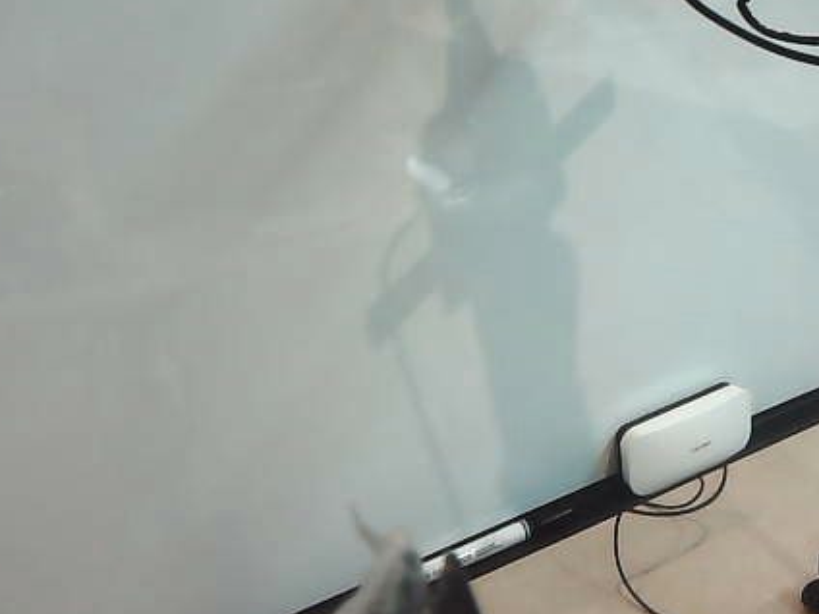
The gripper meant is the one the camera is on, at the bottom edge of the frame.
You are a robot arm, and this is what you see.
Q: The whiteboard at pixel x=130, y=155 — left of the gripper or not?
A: Yes
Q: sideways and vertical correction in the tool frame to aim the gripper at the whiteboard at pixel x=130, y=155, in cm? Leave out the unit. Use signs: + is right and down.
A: (-20.5, 11.8)
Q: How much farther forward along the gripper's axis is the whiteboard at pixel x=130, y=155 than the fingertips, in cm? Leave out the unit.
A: 38.0
